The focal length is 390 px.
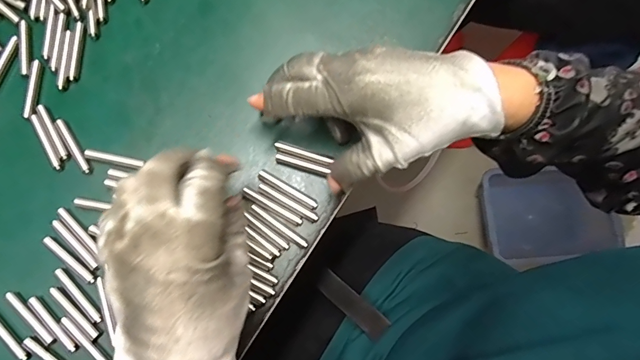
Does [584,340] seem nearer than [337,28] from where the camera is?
Yes

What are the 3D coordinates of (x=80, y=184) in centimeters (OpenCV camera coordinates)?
(-18.3, 0.4, 28.1)

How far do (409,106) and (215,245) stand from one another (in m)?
0.131

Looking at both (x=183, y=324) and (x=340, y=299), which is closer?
(x=183, y=324)

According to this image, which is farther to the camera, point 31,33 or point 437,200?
point 437,200

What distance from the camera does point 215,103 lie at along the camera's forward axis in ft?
0.984

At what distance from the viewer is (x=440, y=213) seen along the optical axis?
104.5 centimetres

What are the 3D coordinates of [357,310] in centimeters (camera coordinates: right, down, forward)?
(3.5, 12.6, 37.7)

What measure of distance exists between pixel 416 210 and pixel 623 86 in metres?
0.814

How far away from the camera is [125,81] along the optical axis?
0.303 m

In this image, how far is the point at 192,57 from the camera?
30.6 centimetres

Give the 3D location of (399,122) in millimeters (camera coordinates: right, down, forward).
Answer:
(44, -33, 230)

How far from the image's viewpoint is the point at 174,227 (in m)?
0.187

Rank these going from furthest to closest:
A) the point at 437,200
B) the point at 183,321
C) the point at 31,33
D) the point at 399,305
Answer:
the point at 437,200 > the point at 399,305 > the point at 31,33 > the point at 183,321

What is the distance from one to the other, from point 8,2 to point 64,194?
17.2cm

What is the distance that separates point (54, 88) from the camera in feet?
0.967

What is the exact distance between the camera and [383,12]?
32.5 cm

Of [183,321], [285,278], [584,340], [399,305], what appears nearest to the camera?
[183,321]

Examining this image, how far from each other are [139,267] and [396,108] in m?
0.162

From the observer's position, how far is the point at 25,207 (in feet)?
0.911

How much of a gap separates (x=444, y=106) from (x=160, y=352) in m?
0.196

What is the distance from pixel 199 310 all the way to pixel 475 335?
0.597 feet

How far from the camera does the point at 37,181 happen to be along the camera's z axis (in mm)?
281
